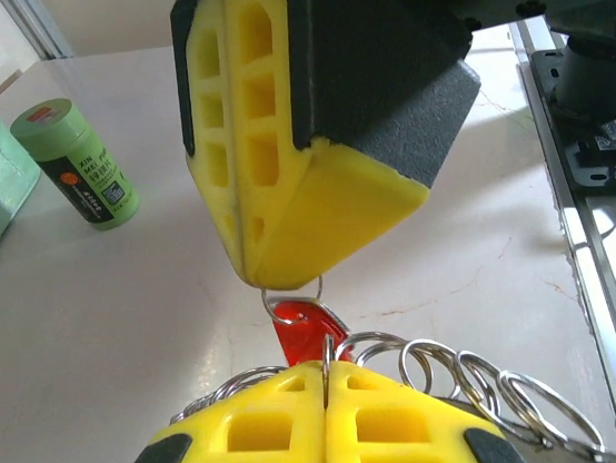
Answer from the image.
**Question:** I need to know which of the spot at pixel (524, 130) and the spot at pixel (90, 439) is farther from the camera.
**Answer:** the spot at pixel (524, 130)

**Question:** Depth estimate for the spot at pixel (489, 121), please. Report lengths in inches.
**Answer:** 15.3 inches

**Question:** How much distance lies between the spot at pixel (317, 368) and the spot at pixel (90, 439), point to point? Report lengths in inches.
**Answer:** 9.9 inches

**Question:** Along the viewing direction, how far away is the spot at pixel (337, 102)? Report lengths in inches.
**Answer:** 2.9 inches

**Question:** How far apart are the spot at pixel (524, 130) and the spot at pixel (482, 150) in real space, point to point? Report lengths in inches.
**Answer:** 1.8 inches

**Question:** Looking at this photo, what's the depth of the spot at pixel (317, 368)? Report lengths in inches.
**Answer:** 3.4 inches

**Question:** Range to the spot at pixel (209, 392)? Report lengths in inches.
**Answer:** 10.9 inches

